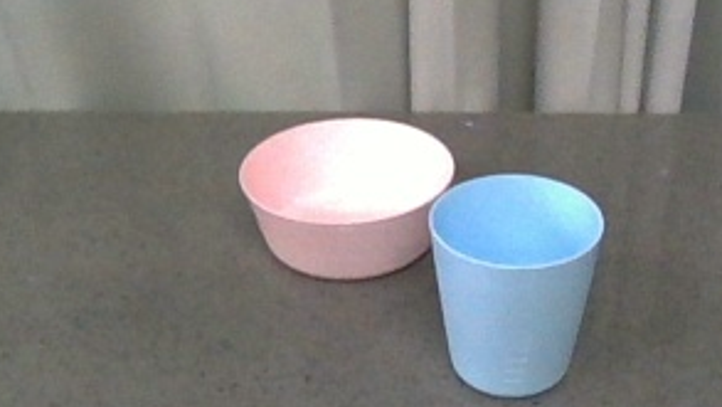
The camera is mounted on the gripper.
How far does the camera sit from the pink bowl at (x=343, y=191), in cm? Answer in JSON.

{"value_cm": 60.9}

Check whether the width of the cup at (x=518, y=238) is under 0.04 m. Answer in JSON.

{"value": false}

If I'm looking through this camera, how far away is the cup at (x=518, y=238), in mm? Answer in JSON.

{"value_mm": 477}

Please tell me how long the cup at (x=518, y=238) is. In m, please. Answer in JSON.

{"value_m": 0.104}

